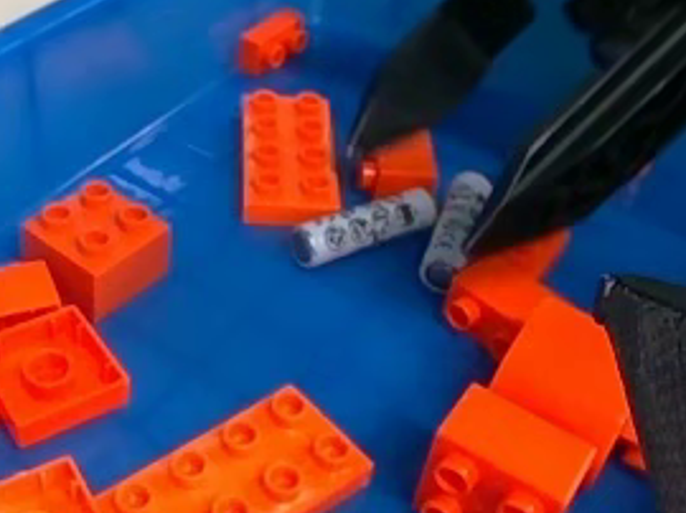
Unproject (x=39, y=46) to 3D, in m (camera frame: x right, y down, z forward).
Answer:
(-0.085, -0.059, 0.268)

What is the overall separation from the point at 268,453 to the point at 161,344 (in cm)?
4.7

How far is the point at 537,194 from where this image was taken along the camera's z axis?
0.251m

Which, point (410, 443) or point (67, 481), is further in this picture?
point (410, 443)

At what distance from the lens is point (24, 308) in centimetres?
24.4

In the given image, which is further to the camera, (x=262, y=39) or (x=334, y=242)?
(x=262, y=39)

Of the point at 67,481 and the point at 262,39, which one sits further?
the point at 262,39

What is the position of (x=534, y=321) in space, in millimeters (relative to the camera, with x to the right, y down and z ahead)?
(45, 16, 251)

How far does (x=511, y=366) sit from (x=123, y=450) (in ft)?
0.306

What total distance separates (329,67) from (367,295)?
0.405 ft

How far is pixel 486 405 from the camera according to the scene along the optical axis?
0.227 m

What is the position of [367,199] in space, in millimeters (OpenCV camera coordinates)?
(7, -18, 320)

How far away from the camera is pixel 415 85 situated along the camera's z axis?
0.307 m

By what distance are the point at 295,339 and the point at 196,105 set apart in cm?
11.3

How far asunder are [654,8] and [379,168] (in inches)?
3.62

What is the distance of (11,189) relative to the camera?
280 millimetres

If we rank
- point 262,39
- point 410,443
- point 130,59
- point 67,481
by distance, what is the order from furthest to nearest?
point 262,39 > point 130,59 > point 410,443 > point 67,481

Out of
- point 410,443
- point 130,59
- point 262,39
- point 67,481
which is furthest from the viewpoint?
point 262,39

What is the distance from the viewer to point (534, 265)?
0.294 m

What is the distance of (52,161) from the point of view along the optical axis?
0.292 meters

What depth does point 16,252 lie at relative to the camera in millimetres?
277

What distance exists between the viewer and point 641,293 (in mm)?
103

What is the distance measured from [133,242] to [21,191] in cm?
4.5
